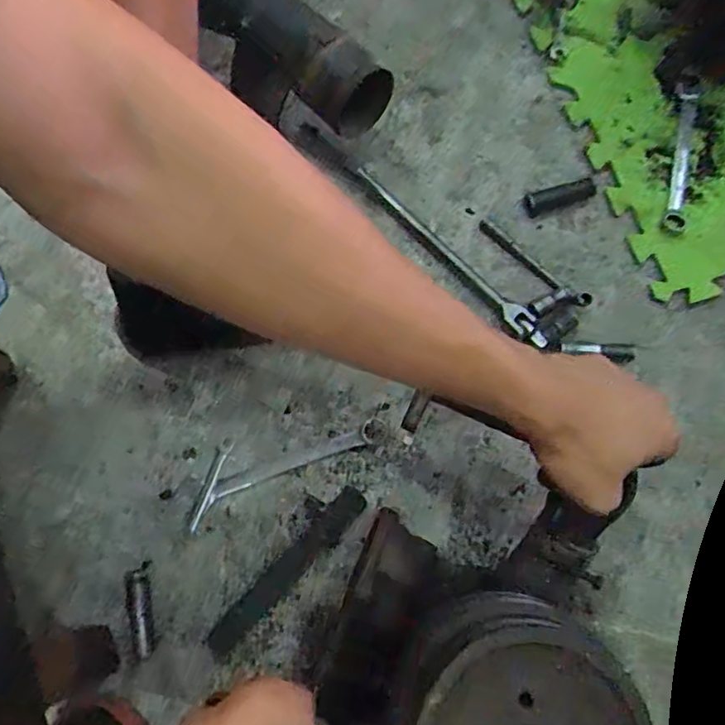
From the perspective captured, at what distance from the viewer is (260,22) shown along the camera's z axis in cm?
57.7

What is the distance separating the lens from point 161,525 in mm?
573

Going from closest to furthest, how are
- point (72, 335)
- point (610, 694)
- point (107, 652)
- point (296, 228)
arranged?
point (296, 228), point (610, 694), point (107, 652), point (72, 335)

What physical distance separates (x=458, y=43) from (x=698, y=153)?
0.31 metres

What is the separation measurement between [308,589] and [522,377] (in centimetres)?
36.1

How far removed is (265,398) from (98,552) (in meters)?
0.22

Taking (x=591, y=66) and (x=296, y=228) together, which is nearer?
(x=296, y=228)

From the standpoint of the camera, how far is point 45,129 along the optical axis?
18.7cm

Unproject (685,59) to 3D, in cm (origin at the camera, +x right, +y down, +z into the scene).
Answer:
(38.7, -36.3, 67.2)

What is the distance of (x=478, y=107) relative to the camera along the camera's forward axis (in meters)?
0.66

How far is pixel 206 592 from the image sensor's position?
0.56 metres

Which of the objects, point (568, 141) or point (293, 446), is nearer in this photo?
point (293, 446)

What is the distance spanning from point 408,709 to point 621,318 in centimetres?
43.6

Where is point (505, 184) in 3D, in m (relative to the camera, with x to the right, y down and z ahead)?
(0.166, -0.207, 0.654)

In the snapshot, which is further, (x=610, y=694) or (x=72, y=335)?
(x=72, y=335)

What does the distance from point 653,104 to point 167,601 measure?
769 mm

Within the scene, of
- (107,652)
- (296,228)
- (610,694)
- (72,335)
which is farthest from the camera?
(72,335)

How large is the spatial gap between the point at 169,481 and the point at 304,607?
188 mm

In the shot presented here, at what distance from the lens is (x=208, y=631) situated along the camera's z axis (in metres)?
0.56

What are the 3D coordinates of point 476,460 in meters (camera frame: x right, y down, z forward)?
(0.116, 0.100, 0.576)

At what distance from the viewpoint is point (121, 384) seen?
2.003ft

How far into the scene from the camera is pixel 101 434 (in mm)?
598

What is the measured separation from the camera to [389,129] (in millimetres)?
636
